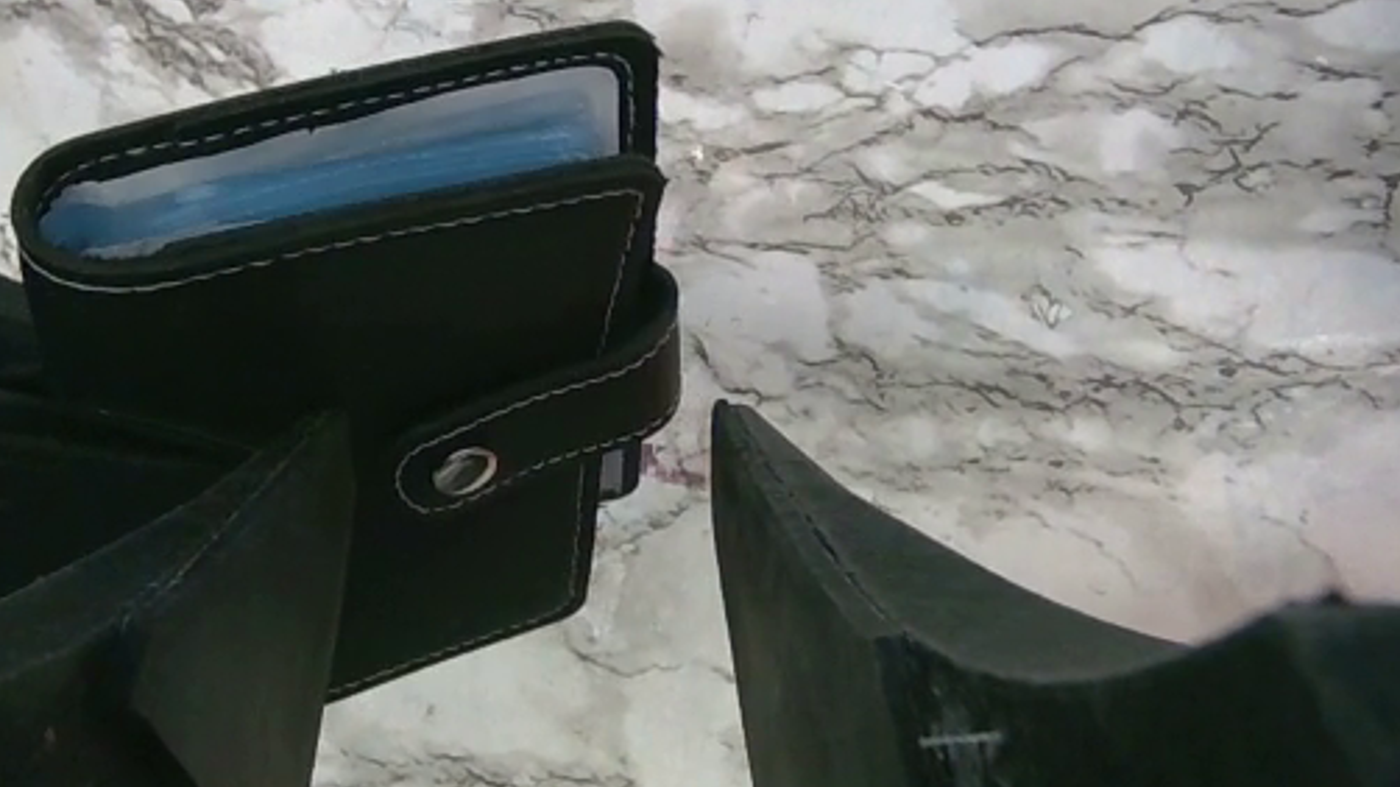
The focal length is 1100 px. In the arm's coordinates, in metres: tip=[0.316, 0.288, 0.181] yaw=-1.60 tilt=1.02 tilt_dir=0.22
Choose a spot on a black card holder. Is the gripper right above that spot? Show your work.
Black card holder: pixel (486, 325)
Spot straight below the gripper: (529, 433)
Error right in the picture ≈ 0.001 m
Error up in the picture ≈ 0.014 m
Picture right, in the arm's axes = (cos(yaw), sin(yaw)) = (cos(-1.60), sin(-1.60)) = (-0.029, -1.000)
Picture up, in the arm's axes = (-sin(yaw), cos(yaw)) = (1.000, -0.029)
Move = error right × picture right + error up × picture up = 0.001 × (-0.029, -1.000) + 0.014 × (1.000, -0.029) = (0.014, -0.001) m
New position = tip + move = (0.316, 0.288) + (0.014, -0.001) = (0.330, 0.287) m
Length of the move = √(0.014² + (-0.001)²) = 0.014 m
Lined up (within 0.02 m)? 0.014 < 0.02, so yes
